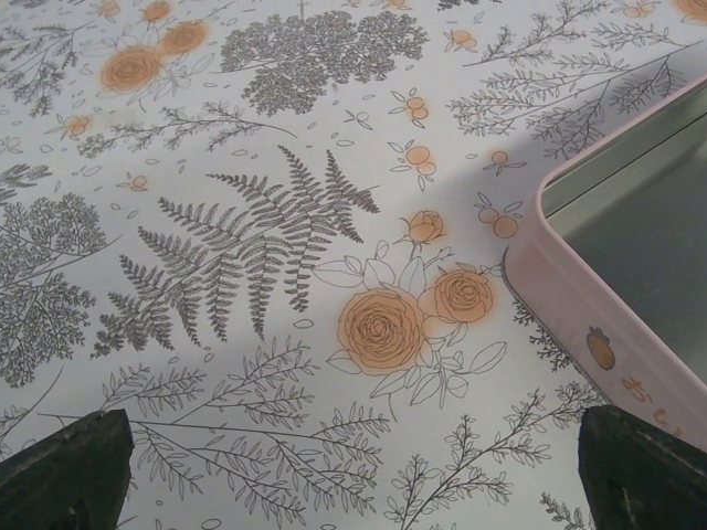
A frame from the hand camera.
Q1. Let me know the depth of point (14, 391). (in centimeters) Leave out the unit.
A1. 21.8

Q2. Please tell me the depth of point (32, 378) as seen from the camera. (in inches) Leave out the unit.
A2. 8.7

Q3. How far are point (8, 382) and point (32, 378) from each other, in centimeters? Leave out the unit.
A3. 1.2

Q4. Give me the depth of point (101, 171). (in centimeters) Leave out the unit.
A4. 27.1

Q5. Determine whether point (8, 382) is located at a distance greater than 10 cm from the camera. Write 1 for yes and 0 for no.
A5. 1

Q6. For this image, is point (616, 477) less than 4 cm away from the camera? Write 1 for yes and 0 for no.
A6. 0

